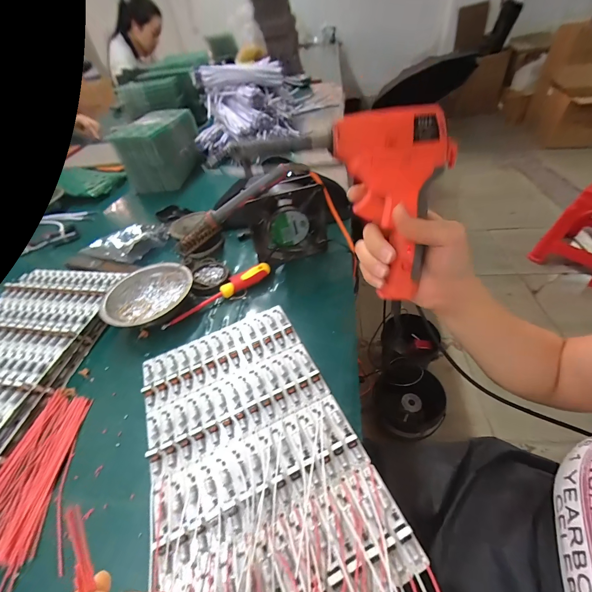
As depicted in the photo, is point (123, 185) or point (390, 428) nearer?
point (123, 185)

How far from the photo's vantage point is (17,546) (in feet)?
0.820

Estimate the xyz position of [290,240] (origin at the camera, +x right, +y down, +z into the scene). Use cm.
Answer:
(-0.9, -8.9, 46.2)

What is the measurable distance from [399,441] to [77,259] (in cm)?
96.5

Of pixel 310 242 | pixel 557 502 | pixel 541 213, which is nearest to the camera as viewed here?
pixel 557 502

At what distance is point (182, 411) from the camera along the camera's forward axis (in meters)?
0.320

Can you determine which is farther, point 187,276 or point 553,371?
point 187,276

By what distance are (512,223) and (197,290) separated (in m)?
1.662

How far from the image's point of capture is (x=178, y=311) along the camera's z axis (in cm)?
42.8

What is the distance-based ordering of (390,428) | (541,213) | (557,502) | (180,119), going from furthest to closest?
(541,213) > (390,428) > (180,119) > (557,502)

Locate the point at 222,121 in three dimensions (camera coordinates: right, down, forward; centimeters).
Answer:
(-26.9, -63.5, 104.9)

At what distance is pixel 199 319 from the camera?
16.43 inches

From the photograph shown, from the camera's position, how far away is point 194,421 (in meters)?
0.311

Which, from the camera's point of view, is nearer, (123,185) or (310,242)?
(310,242)

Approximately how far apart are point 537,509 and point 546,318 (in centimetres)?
125.2

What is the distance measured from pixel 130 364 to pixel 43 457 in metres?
0.119

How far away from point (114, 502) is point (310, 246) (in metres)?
0.401

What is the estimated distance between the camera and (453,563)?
29.0cm

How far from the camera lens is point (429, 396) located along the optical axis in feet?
3.052

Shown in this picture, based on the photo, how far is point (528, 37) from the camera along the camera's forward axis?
1.277m

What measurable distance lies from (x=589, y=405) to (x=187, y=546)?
16.30 inches

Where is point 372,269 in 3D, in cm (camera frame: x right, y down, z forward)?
(6.6, -2.3, 25.0)

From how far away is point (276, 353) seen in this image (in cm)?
35.8
